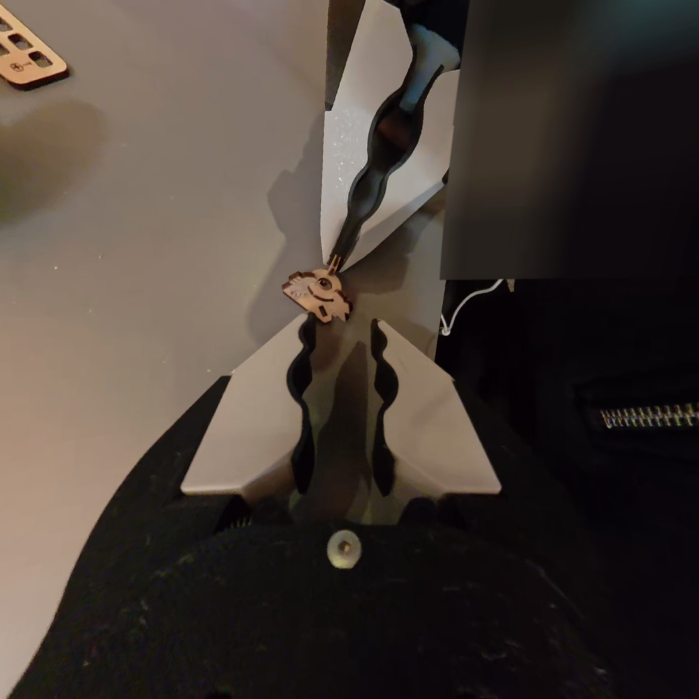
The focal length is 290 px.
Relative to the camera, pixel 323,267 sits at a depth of 0.166 meters.
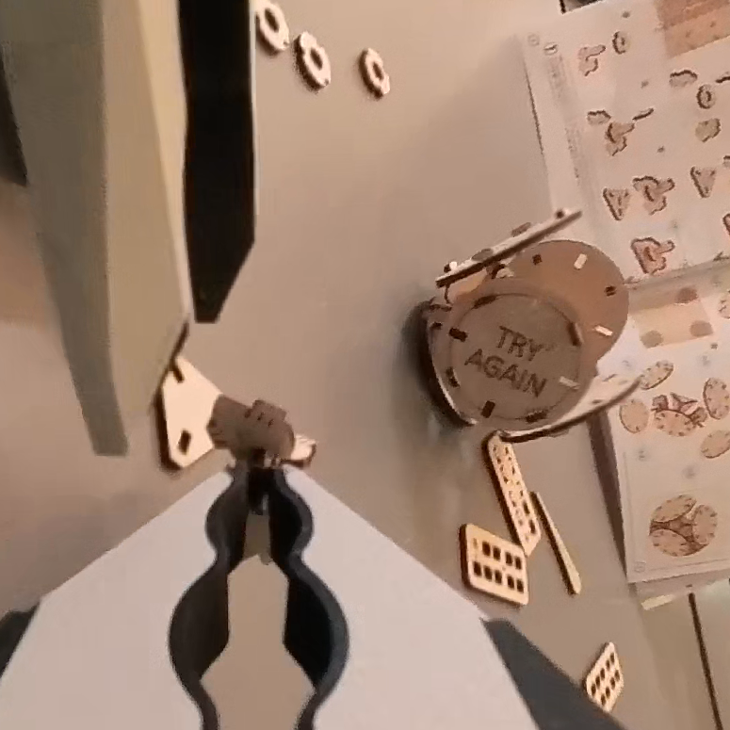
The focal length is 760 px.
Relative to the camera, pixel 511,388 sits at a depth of 0.279 meters.
